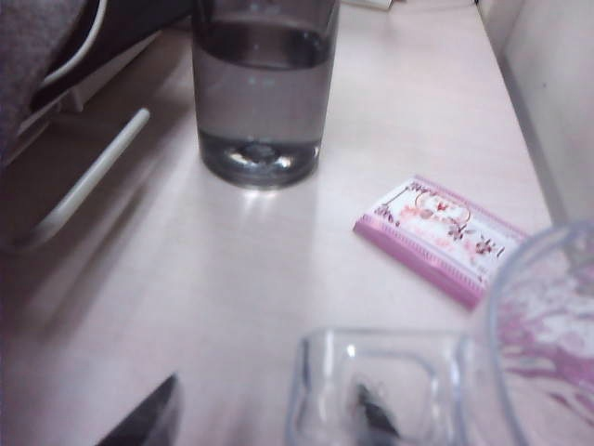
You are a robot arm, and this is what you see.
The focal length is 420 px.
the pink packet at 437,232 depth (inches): 8.3
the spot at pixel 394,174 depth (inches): 10.0
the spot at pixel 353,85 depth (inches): 12.9
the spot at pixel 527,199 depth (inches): 9.8
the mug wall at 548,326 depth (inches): 7.5
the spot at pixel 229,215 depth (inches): 8.4
